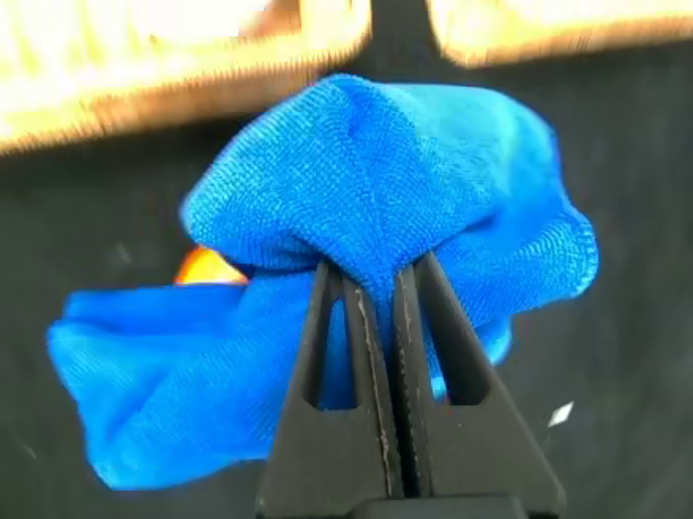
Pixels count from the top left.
3D distance between the spot at (29, 401) and the spot at (370, 262) (millimeters)	223
nearer to lens (the spot at (60, 141) / the spot at (578, 417))	spot at (60, 141)
the spot at (523, 40) depth (from camera) (millimeters)	348
depth gap the spot at (14, 469) vs the spot at (183, 415) (millimeters)	125
the spot at (370, 262) depth (from camera) (millimeters)	101
range to the spot at (29, 401) (millimeters)	241
the spot at (578, 417) to the spot at (183, 415) dist (millimeters)	365
